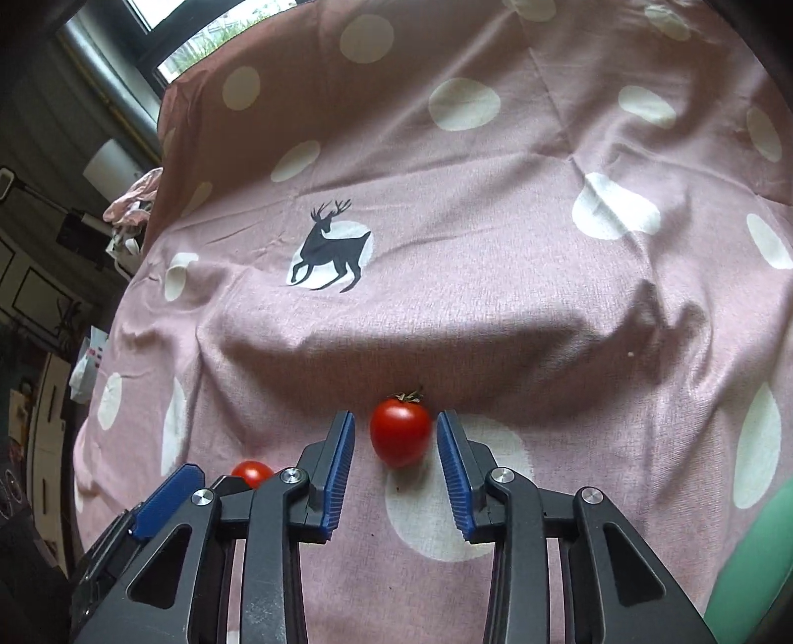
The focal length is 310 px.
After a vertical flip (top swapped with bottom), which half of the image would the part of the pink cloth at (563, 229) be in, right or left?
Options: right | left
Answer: right
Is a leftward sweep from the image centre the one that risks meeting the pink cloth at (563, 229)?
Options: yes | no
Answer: no
